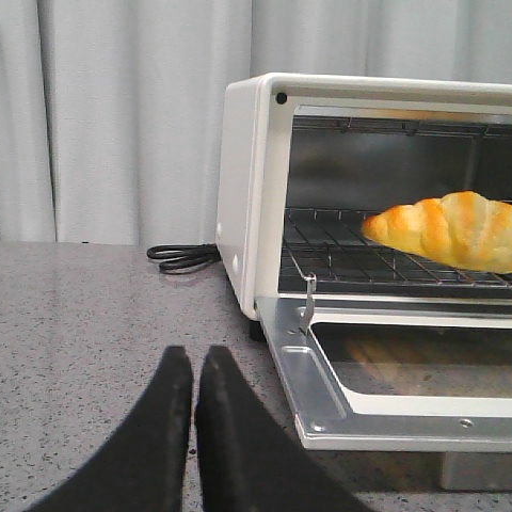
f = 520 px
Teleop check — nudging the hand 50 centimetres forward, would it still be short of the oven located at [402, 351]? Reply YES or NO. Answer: NO
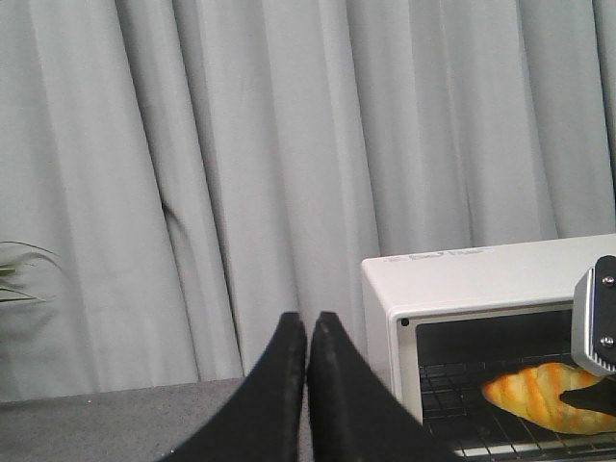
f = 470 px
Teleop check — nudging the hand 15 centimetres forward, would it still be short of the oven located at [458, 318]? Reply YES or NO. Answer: YES
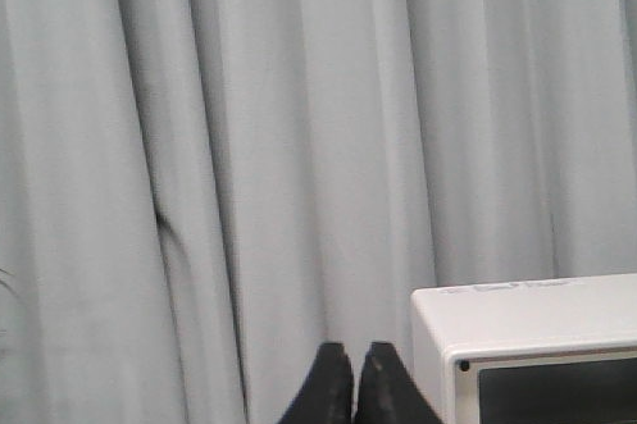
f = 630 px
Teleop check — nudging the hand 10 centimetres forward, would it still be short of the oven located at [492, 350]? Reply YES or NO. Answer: YES
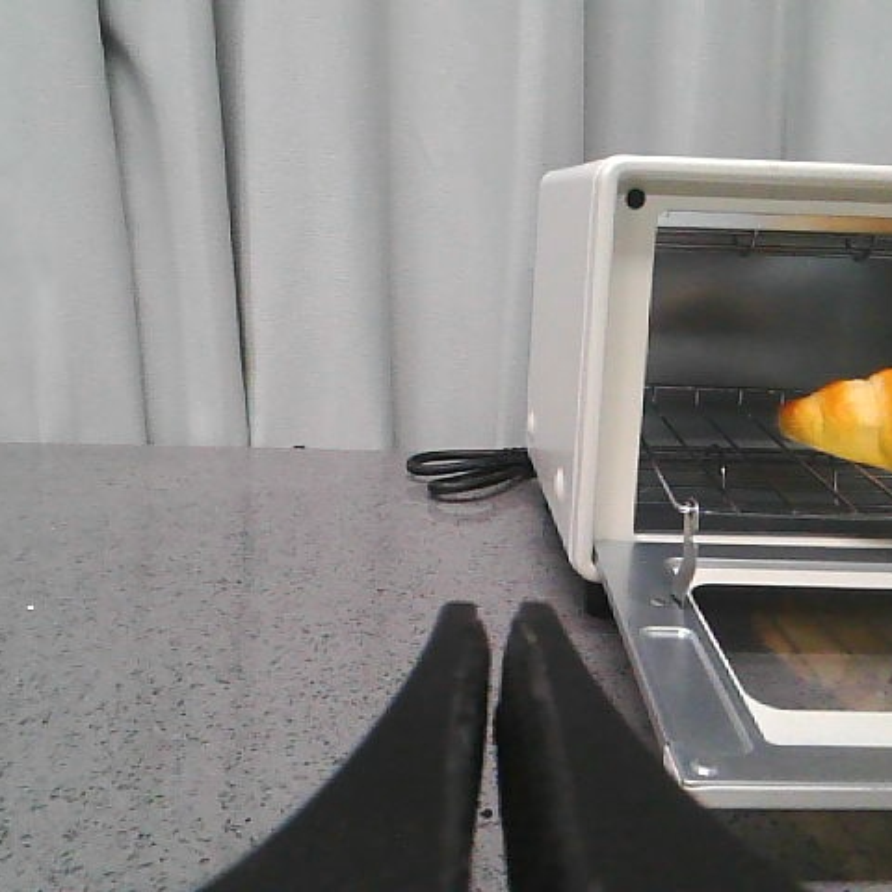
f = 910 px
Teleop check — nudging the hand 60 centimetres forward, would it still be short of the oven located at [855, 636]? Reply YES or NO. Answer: NO
